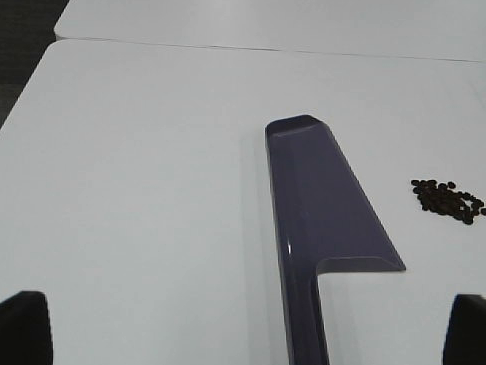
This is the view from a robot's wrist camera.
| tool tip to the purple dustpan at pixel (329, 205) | 362 millimetres |
